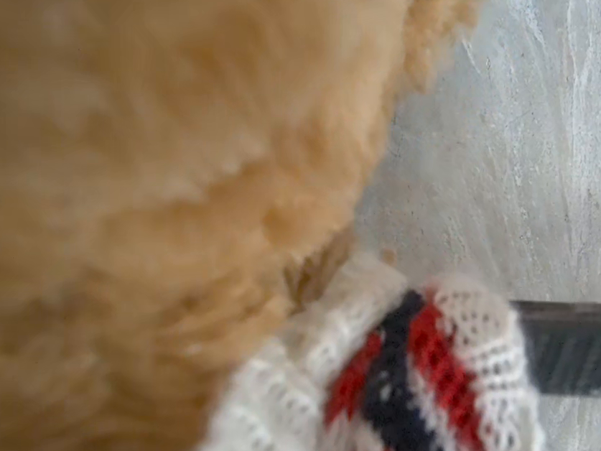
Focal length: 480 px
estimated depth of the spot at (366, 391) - 2.4 inches
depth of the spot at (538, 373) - 2.3 inches
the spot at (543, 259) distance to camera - 9.2 inches
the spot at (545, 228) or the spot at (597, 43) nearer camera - the spot at (545, 228)
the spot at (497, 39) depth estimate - 9.5 inches
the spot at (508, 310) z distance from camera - 2.4 inches
